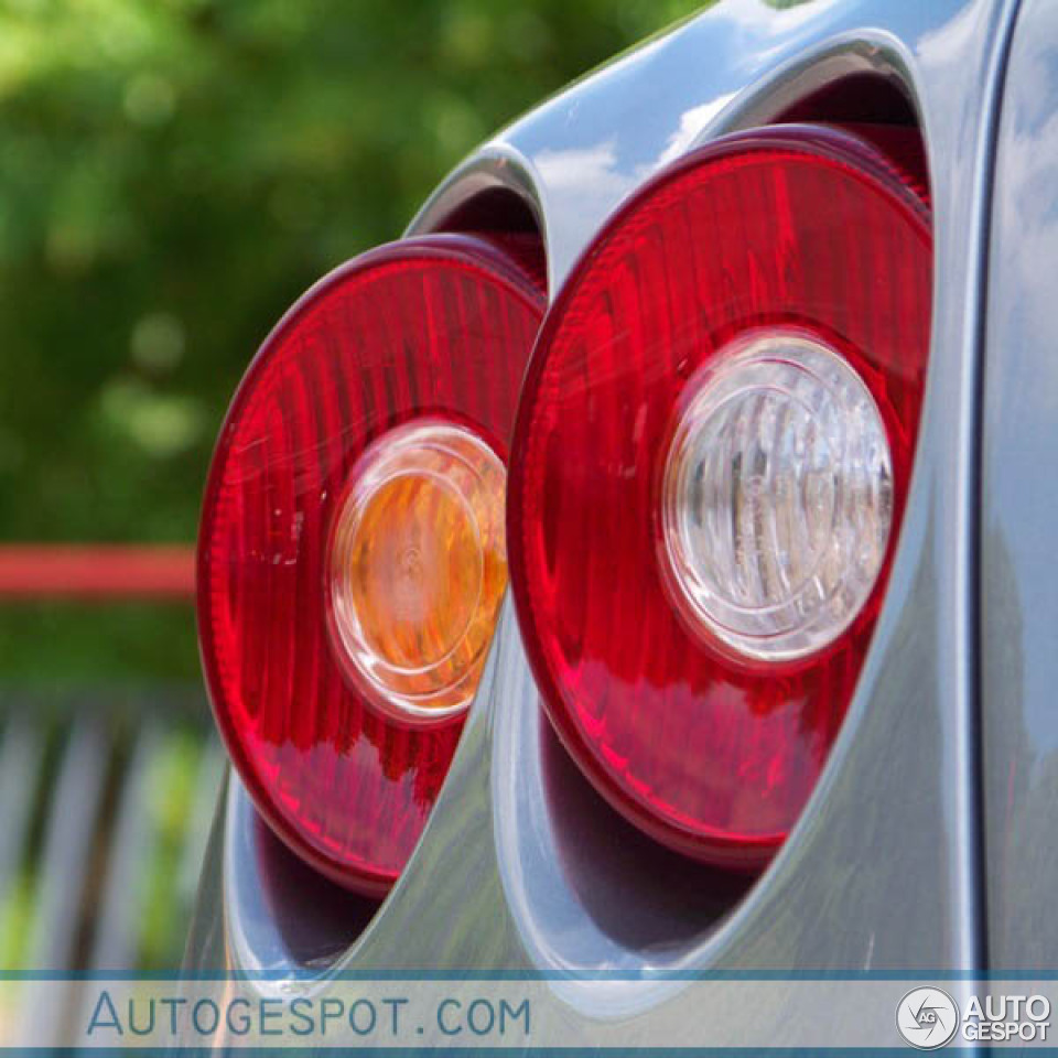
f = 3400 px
For this image, determine the depth of the spot at pixel (x=835, y=371). Give it in inches.
=> Approx. 28.2 inches.
Looking at this photo, what's the depth of the clear reverse light lens seen at (x=777, y=498) in inches?
=> Approx. 28.6 inches.
quick q: the orange round lens seen at (x=419, y=568) farther from cam than the spot at pixel (x=821, y=357)?
=> Yes.
What depth would a depth sensor at the camera report for the red taillight lens seen at (x=723, y=477) in inches?
=> Approx. 29.0 inches.
Estimate depth: the spot at pixel (x=778, y=872). Give it in inches.
=> Approx. 27.4 inches.
